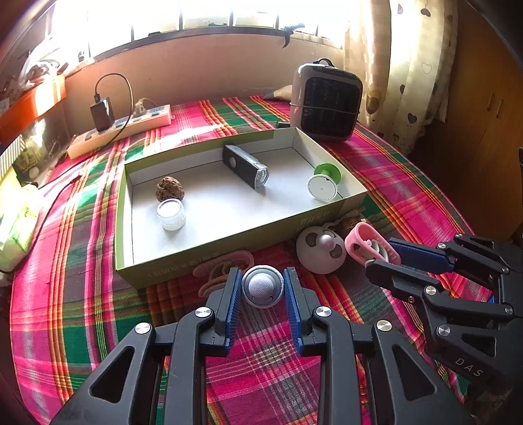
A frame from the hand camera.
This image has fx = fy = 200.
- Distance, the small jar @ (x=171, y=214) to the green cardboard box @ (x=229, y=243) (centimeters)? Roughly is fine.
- My estimate is 7 centimeters.
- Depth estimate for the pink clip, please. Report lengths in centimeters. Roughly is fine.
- Maybe 12 centimeters.
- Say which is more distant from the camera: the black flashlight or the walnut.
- The black flashlight, by depth.
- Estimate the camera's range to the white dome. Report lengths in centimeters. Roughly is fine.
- Close to 10 centimeters.
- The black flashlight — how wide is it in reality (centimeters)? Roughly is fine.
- roughly 3 centimeters
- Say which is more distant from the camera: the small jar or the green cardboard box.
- It would be the small jar.
